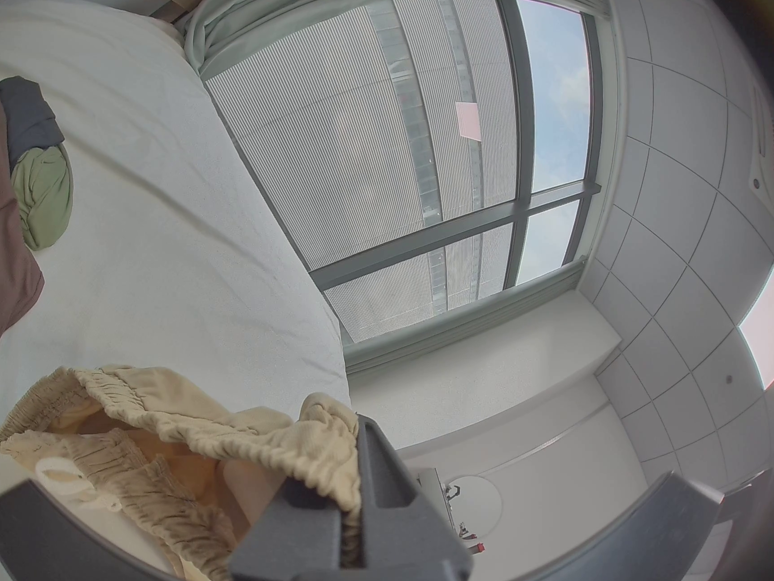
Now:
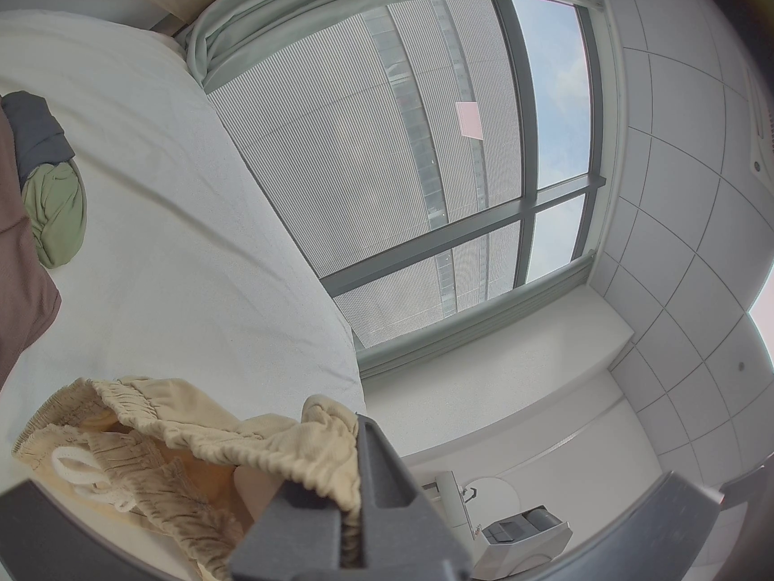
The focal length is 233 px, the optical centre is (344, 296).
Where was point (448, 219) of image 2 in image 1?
[443, 218]
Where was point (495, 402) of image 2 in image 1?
[480, 402]
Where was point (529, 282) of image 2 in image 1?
[519, 284]
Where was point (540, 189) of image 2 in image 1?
[534, 193]
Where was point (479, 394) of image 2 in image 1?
[465, 393]
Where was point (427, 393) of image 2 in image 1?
[413, 390]
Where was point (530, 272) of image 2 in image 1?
[520, 274]
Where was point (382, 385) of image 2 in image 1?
[368, 381]
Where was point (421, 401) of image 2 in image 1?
[406, 398]
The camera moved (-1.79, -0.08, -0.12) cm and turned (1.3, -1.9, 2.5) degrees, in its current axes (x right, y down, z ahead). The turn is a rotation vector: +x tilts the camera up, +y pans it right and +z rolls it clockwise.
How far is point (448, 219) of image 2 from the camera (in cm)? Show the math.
Same point in image 1: (443, 218)
Lens distortion: too large to triangulate
Depth by eye ≈ 144.3 cm
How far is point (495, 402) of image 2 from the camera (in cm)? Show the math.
Same point in image 1: (480, 402)
Lens distortion: too large to triangulate
Depth by eye ≈ 163.1 cm
